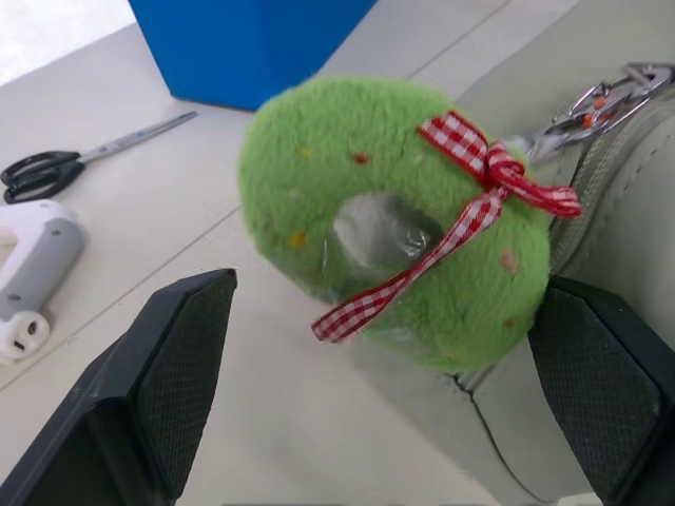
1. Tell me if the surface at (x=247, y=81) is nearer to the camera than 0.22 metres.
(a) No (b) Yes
a
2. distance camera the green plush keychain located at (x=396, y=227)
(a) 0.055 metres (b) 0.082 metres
b
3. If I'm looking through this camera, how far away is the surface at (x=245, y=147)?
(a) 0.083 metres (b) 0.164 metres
a
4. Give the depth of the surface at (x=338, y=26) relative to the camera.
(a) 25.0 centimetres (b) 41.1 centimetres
b
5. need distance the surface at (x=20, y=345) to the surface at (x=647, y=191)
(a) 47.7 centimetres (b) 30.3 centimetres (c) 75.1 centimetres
b
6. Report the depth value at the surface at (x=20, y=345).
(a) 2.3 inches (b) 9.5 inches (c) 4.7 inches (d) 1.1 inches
b
